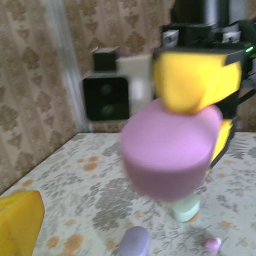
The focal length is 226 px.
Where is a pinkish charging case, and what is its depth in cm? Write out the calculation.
Position in the image: (168, 149)
Endpoints: (120, 139), (211, 157)
Apparent size = sqrt((211 - 120)^2 + (157 - 139)^2) = 93 px
True size: about 3.7 cm
Depth = focal length * true size / apparent size = 226 * 3.7 / 93 = 9.0 cm
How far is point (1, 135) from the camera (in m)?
0.566
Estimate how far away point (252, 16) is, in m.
0.600
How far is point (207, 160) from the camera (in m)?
0.089
